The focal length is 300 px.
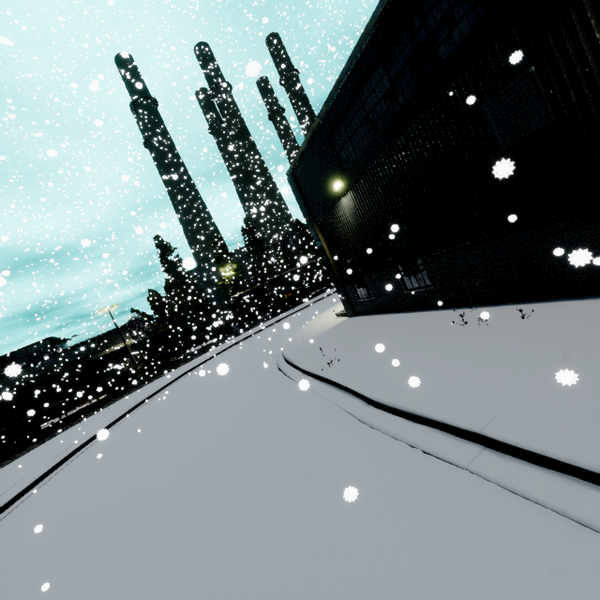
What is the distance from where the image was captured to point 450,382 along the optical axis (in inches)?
202

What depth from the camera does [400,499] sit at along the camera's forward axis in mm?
3605

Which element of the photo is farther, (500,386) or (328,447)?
(328,447)

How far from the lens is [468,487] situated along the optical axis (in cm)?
336

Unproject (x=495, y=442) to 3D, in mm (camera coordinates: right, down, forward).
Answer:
(2320, 1697, 3561)

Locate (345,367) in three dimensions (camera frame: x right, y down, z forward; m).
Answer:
(1.24, 1.86, 8.20)

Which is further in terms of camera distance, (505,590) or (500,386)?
(500,386)

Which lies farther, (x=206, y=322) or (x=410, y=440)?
(x=206, y=322)

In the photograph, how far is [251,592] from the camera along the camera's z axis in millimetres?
3277

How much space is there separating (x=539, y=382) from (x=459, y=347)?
222 centimetres

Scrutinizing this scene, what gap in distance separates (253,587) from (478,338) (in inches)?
226

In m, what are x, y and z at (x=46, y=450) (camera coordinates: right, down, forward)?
(-13.97, 8.29, 16.53)

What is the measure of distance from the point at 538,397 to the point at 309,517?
3358mm

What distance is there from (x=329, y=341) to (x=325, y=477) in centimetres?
758

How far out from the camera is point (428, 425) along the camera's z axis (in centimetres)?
452

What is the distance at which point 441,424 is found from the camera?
14.0 feet

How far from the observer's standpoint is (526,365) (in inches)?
184

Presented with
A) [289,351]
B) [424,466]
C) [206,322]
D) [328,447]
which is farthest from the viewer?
[206,322]

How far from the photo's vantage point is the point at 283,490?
4.72m

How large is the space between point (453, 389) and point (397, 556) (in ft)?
8.80

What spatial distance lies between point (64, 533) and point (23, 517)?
374 cm

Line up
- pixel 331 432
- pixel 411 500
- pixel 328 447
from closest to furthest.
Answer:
1. pixel 411 500
2. pixel 328 447
3. pixel 331 432

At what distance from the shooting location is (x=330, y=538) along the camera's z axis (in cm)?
351
